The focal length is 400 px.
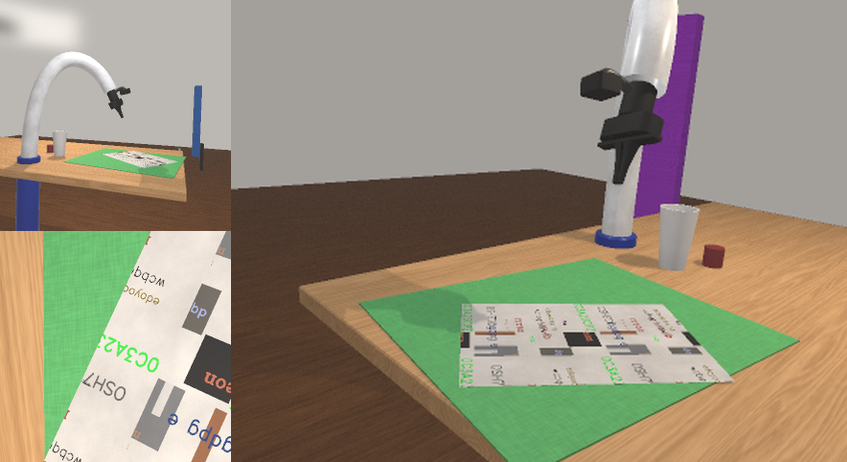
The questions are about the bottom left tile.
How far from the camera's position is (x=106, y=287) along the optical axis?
13.73 inches

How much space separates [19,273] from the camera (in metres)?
0.40

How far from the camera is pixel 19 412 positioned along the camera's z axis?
1.196ft

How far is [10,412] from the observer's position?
0.37 meters
